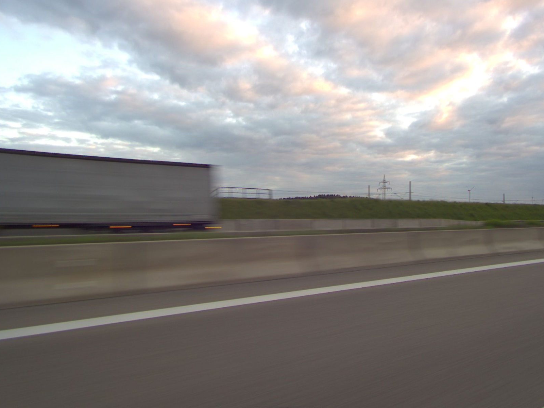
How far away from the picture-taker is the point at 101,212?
16.0m

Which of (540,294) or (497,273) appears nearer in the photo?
(540,294)

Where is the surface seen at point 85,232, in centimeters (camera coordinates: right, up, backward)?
(-382, -57, -705)

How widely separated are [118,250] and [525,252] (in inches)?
475

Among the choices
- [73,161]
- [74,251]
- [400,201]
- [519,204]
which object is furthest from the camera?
[519,204]

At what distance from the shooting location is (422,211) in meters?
42.2

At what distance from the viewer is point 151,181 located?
1713 centimetres

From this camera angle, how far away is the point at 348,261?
758cm

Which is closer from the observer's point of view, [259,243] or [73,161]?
[259,243]

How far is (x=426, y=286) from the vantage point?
19.9 ft

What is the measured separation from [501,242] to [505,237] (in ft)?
1.14

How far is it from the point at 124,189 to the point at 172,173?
94.6 inches

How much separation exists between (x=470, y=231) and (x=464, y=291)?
5.30m

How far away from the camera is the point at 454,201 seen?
49019mm

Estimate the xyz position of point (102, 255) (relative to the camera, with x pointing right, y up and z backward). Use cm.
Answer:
(-272, -80, -549)

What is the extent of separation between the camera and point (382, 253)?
27.1 feet

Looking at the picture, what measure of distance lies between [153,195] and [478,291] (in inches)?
590

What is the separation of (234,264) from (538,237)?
12.1 m

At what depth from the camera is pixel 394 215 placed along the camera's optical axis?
3903 cm

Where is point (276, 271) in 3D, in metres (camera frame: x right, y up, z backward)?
(0.09, -1.31, -6.71)

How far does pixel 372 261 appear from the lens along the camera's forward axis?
26.0 feet

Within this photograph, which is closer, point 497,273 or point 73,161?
point 497,273

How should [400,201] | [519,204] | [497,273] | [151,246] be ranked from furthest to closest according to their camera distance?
[519,204], [400,201], [497,273], [151,246]
